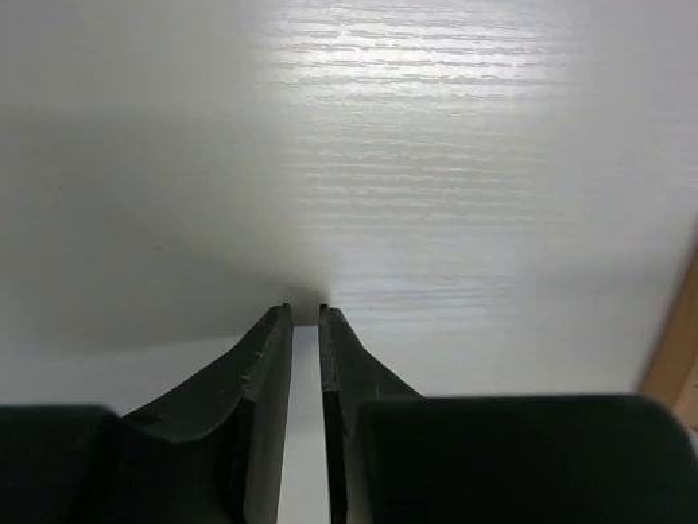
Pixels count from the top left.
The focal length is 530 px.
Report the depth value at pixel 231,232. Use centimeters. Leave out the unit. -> 13.8
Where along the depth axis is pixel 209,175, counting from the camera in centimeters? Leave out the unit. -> 13.1
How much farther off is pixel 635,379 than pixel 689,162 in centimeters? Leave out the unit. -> 3.2
